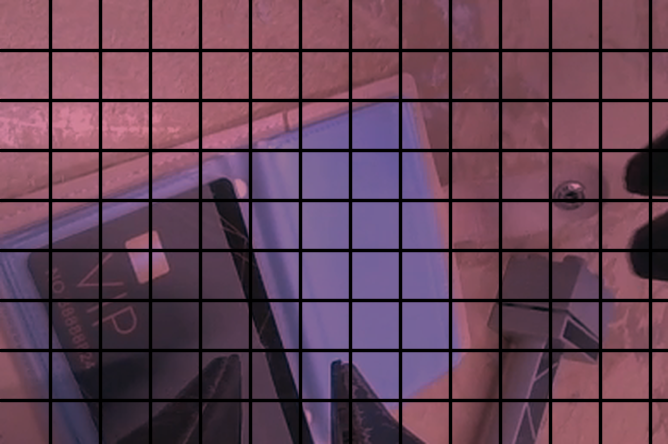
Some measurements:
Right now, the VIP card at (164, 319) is 3.5 centimeters from the gripper tips.
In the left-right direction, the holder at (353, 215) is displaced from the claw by 1.9 centimeters right.
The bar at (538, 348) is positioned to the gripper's right.
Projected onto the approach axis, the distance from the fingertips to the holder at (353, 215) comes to 6.6 centimeters.
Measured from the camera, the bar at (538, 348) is 25.1 centimeters away.
